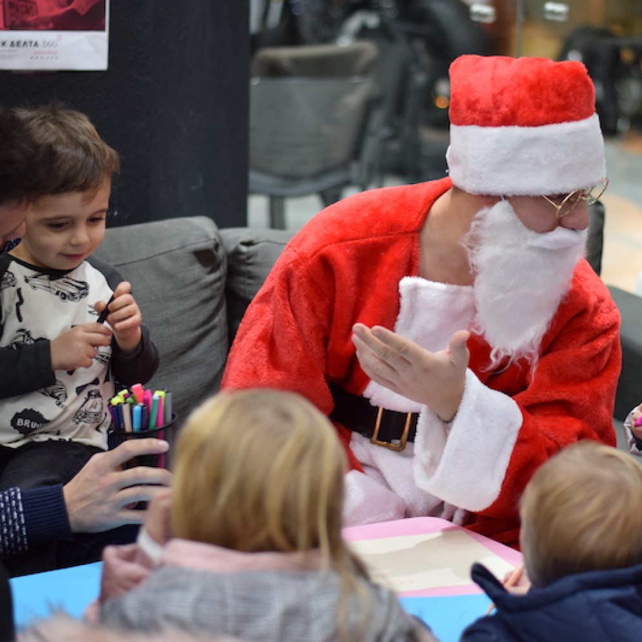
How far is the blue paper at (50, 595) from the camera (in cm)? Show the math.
Opposite edges: (13, 603), (99, 587)
True size ≈ 11.2 cm
Size in the image = √((99 - 13)² + (603 - 587)²) = 87 px
Focal length ≈ 2240 px
Depth = focal length × true size / size in the image = 2240 × 11.2 / 87 = 288.4 cm
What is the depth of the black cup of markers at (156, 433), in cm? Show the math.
Opposite edges: (109, 441), (173, 441)
True size ≈ 8.7 cm
Size in the image = 173 - 109 = 64 px
Depth = focal length × true size / size in the image = 2240 × 8.7 / 64 = 304.5 cm
